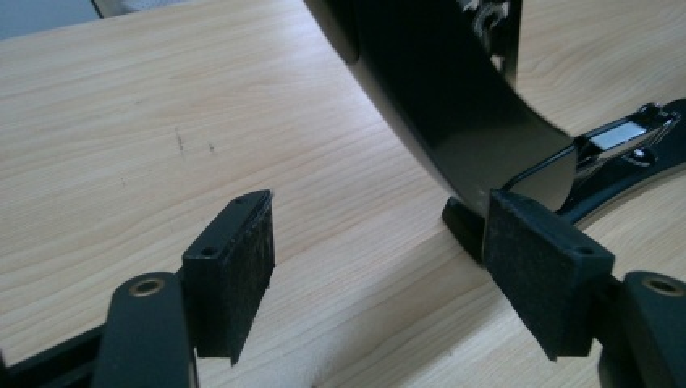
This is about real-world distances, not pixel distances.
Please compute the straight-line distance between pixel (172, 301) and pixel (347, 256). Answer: About 144 millimetres apart.
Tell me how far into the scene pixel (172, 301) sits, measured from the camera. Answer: Somewhere near 62 millimetres.
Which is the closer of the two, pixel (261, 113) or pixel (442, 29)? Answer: Pixel (442, 29) is the nearer one.
